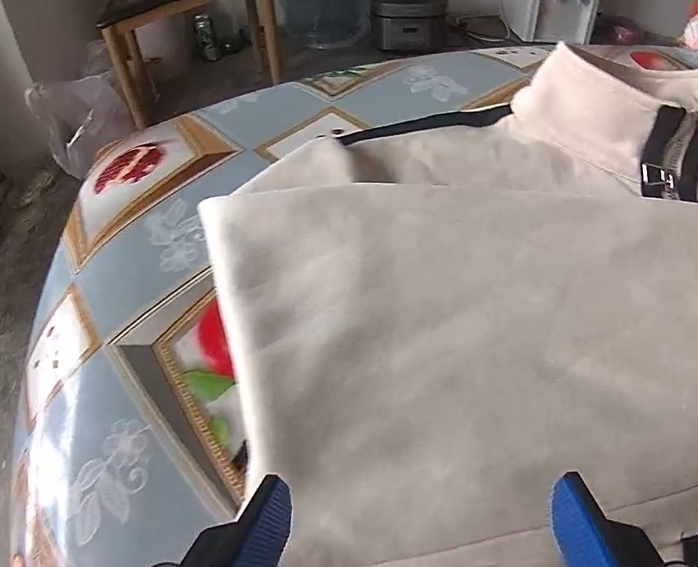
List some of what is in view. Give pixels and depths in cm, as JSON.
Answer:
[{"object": "table", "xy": [138, 272], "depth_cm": 25.0}]

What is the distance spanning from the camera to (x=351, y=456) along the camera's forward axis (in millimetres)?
159

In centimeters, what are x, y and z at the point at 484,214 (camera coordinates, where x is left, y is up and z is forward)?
(-6.6, 3.5, 23.3)

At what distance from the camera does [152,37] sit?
1.320 m

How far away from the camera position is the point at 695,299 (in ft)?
0.628

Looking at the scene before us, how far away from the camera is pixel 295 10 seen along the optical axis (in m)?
1.406

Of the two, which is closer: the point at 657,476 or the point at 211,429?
the point at 657,476

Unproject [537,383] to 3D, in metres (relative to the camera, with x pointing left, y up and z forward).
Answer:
(-0.075, -0.039, 0.178)

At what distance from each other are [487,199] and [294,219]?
0.319 feet

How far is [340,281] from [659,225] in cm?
17.4

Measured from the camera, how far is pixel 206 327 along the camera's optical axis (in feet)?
0.730

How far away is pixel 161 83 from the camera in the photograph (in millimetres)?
1445

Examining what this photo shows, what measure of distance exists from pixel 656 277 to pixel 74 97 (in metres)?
1.354

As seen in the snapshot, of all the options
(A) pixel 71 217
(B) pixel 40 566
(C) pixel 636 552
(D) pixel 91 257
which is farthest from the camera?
(A) pixel 71 217

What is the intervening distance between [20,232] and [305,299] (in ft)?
4.073

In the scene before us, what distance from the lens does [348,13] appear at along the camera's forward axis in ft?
4.618

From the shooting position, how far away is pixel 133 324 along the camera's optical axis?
9.00 inches

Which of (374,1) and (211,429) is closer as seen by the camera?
(211,429)
